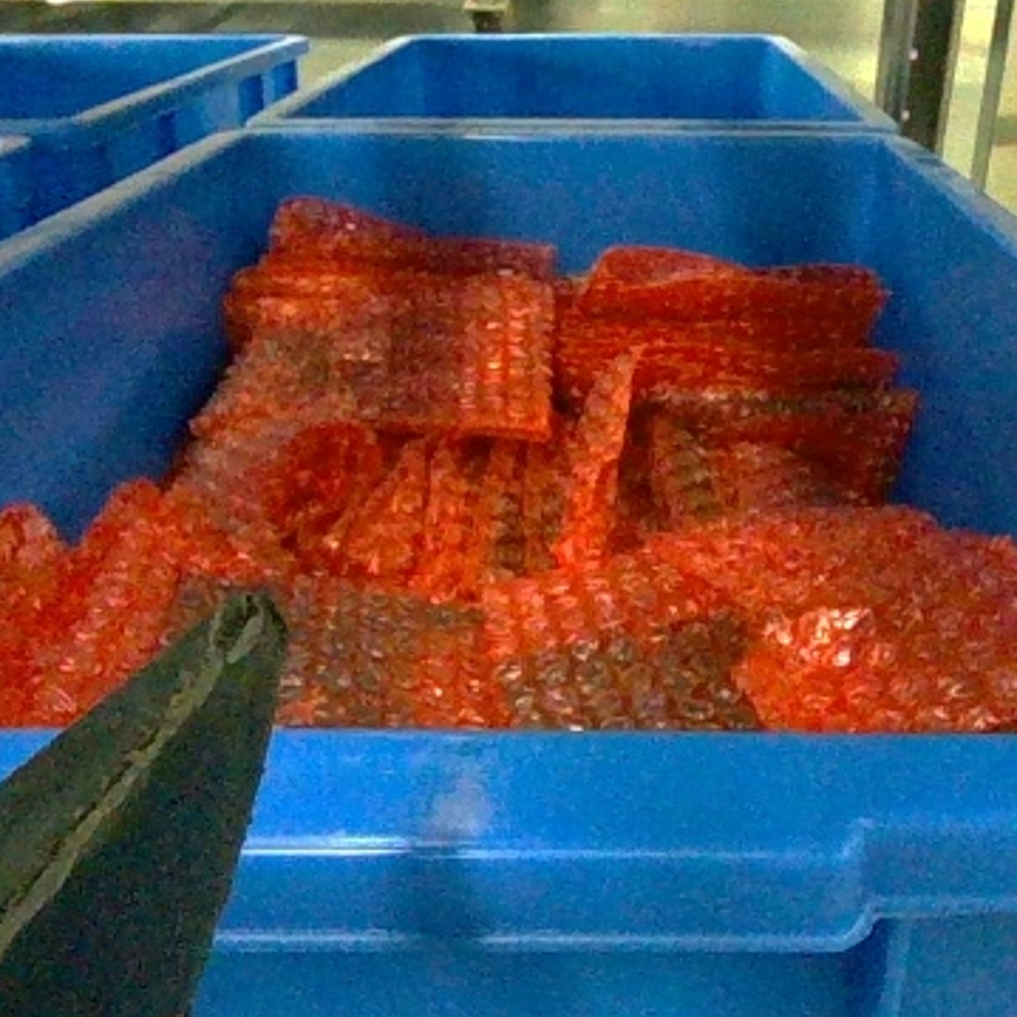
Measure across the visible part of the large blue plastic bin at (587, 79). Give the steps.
Physical size ≈ 35.5 cm
Endpoints: (327, 76), (843, 83)
Apparent size = sqrt((843 - 327)^2 + (83 - 76)^2) = 516 px
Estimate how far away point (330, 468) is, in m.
0.38
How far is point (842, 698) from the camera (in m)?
0.28
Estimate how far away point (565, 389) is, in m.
0.47
